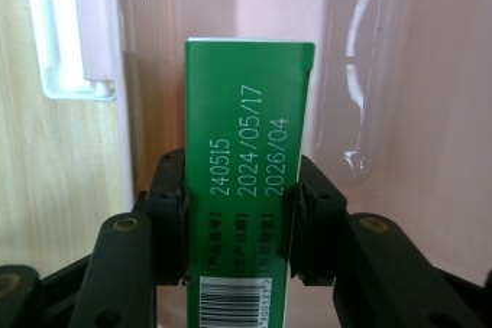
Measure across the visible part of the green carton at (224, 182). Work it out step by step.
Actual size ≈ 2.8 cm
Opposite edges: (185, 182), (297, 183)
Apparent size = sqrt((297 - 185)^2 + (183 - 182)^2) = 112 px
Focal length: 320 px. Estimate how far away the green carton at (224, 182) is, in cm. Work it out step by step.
Depth = focal length * actual size / apparent size = 320 * 2.8 / 112 = 8.0 cm
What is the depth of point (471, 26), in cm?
20.3
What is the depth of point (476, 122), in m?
0.22
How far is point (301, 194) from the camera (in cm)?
7.9
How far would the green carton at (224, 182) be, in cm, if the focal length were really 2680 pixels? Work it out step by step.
Depth = focal length * actual size / apparent size = 2680 * 2.8 / 112 = 67.0 cm
